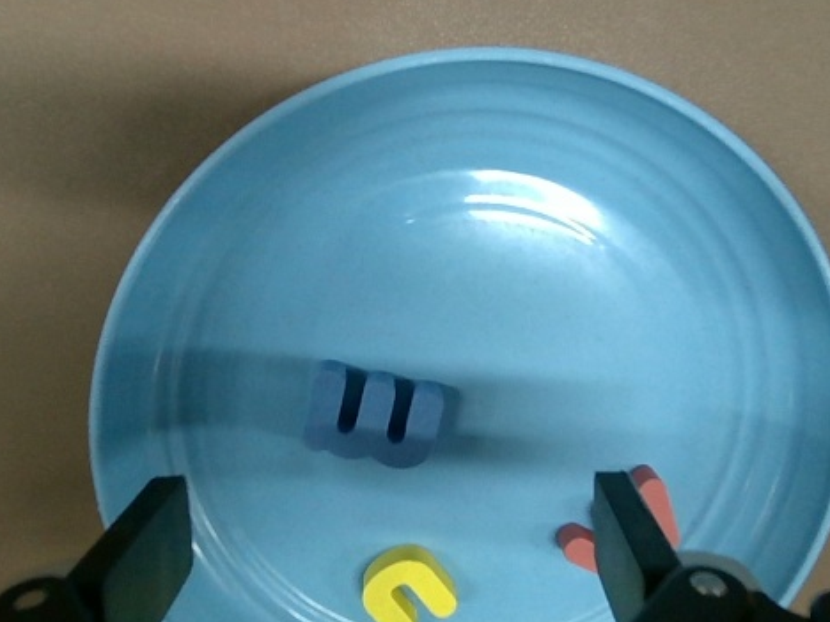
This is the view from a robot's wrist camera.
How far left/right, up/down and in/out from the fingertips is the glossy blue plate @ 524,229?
3.5cm to the right, 5.7cm up, 3.4cm forward
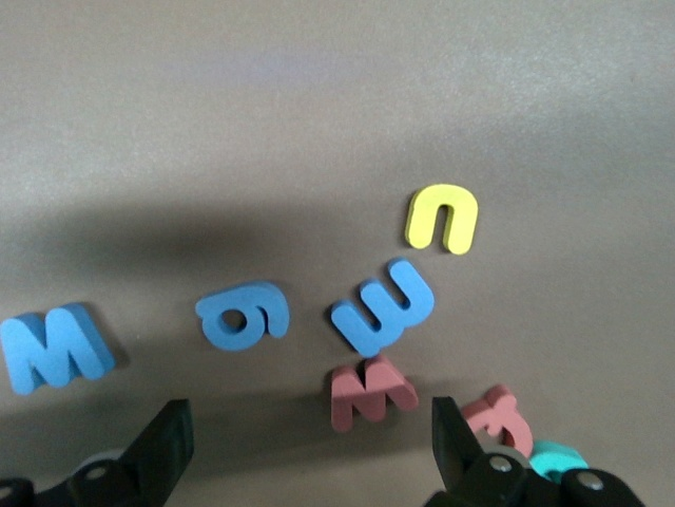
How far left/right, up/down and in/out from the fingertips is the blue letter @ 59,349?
9.8cm to the left, 2.4cm up, 0.3cm back
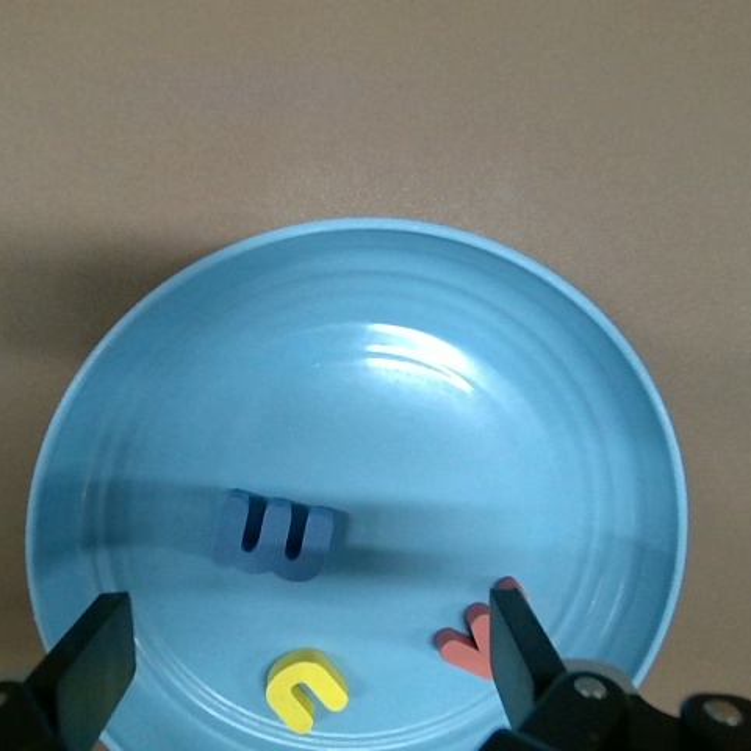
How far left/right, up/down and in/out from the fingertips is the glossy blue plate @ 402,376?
2.7cm to the right, 5.6cm up, 3.9cm forward
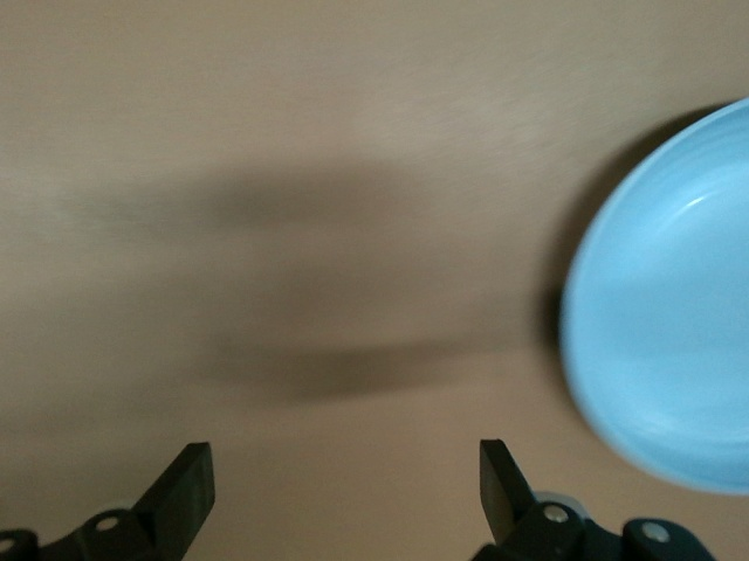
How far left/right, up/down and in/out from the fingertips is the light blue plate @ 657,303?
15.6cm to the right, 4.1cm up, 7.2cm forward
